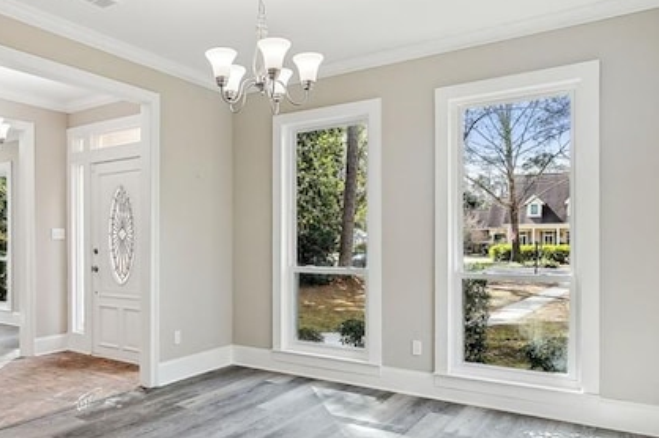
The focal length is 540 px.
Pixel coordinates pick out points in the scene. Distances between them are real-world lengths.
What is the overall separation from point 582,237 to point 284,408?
8.15 ft

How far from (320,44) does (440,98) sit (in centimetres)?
106

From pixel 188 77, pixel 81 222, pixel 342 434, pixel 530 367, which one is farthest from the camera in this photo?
pixel 81 222

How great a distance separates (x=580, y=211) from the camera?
13.1ft

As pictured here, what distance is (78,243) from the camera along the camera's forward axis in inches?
241

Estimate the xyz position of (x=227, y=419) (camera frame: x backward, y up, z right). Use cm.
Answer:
(-372, -146, -74)

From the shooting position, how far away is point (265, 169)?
5412mm

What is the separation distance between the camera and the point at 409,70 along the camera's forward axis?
472 cm

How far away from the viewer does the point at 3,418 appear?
3.56m

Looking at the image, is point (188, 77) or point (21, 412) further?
point (188, 77)

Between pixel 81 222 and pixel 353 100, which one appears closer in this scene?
pixel 353 100

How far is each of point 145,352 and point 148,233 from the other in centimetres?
106

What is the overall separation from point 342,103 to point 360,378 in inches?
98.2

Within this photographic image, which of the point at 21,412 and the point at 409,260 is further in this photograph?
the point at 409,260

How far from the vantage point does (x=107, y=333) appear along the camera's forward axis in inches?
224

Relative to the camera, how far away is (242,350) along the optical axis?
214 inches

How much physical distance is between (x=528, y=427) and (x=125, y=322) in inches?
159

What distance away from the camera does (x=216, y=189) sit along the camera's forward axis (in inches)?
212

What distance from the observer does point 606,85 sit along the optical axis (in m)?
3.99

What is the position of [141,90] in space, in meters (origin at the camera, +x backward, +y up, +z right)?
(-4.56, 1.10, -1.63)

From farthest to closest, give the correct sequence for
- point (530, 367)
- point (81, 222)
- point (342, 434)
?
point (81, 222) → point (530, 367) → point (342, 434)

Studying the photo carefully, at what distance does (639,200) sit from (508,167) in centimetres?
91

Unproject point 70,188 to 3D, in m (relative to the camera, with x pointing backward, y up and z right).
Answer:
(-6.14, 0.37, -3.11)
